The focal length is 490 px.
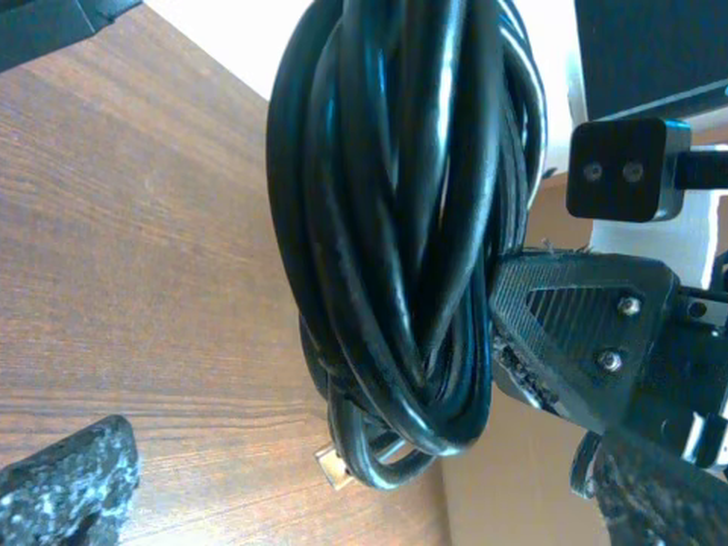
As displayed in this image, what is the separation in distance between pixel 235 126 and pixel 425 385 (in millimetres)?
537

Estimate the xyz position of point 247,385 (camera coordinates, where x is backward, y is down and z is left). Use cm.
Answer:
(-51.3, 11.7, 12.0)

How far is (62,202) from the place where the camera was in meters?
0.37

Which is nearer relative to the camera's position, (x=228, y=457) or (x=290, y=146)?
(x=290, y=146)

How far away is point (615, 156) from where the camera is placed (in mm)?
202

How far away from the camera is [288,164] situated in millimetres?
110

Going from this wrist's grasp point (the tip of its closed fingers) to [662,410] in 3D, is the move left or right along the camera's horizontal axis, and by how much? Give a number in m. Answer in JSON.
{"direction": "right", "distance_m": 0.101}

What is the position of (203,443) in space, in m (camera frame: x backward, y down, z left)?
(-0.444, 0.153, 0.143)

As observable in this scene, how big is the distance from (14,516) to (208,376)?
1.381 feet

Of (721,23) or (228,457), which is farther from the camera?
(721,23)

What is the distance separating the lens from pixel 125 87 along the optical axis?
44.9 cm

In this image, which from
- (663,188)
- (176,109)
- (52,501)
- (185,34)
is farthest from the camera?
(185,34)

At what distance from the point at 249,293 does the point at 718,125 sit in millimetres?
871

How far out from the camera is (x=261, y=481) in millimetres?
499

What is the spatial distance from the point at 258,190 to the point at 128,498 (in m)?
0.54

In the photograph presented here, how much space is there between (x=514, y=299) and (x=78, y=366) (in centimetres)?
33.0

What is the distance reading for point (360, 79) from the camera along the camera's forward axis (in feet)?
0.33

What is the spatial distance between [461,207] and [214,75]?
544mm

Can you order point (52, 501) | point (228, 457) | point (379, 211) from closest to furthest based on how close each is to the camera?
1. point (52, 501)
2. point (379, 211)
3. point (228, 457)

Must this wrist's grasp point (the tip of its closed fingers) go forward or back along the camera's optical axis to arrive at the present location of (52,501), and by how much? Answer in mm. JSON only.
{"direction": "back", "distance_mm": 25}

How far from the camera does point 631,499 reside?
0.08 metres

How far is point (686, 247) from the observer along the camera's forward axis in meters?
0.20

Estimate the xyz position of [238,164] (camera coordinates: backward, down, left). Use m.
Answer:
(-0.579, -0.127, 0.146)

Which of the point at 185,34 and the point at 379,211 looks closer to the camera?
the point at 379,211

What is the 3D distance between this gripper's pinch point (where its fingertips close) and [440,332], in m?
0.03

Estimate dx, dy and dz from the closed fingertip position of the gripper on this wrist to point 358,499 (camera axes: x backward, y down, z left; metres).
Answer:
(-0.564, 0.271, 0.008)

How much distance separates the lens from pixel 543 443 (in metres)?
0.89
